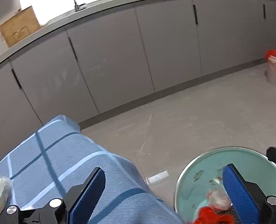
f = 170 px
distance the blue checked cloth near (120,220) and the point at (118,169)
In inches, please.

3

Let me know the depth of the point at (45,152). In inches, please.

12

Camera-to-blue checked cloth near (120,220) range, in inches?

7

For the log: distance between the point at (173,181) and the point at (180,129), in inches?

14

